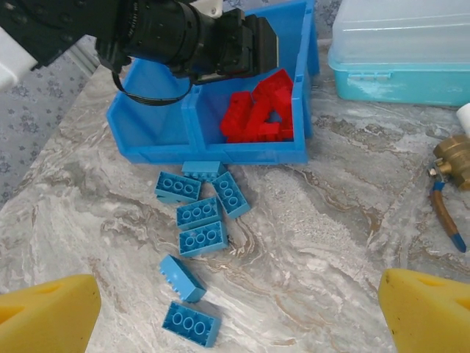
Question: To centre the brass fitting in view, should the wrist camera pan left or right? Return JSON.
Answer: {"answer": "right"}

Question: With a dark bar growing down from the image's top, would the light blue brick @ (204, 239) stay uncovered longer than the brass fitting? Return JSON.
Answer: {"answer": "yes"}

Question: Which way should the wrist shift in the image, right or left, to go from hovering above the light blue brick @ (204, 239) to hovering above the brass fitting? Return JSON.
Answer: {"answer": "right"}

